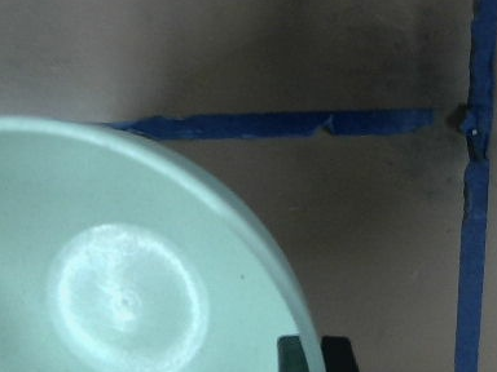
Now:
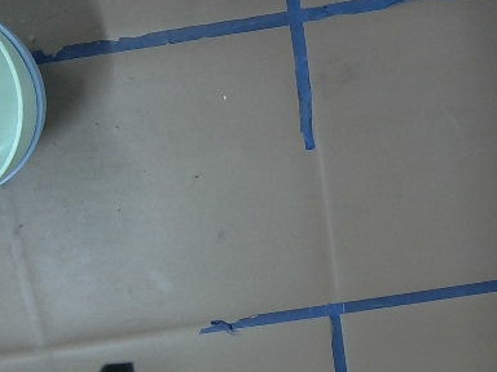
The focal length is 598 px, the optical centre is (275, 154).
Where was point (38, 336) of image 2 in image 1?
out of view
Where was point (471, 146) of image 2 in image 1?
hidden
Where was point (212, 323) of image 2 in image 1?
out of view
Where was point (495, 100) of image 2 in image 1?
hidden
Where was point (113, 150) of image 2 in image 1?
out of view
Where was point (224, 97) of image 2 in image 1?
out of view
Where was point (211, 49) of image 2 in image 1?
out of view
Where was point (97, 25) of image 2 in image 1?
out of view
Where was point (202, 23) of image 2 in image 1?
out of view
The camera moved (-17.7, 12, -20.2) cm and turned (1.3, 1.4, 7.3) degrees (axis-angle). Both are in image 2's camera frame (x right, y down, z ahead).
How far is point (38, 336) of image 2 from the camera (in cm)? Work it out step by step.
In image 1: out of view, so can't triangulate
Depth by eye: about 49.6 cm
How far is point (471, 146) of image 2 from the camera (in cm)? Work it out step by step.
In image 1: hidden, so can't triangulate
Depth by eye: about 46.4 cm
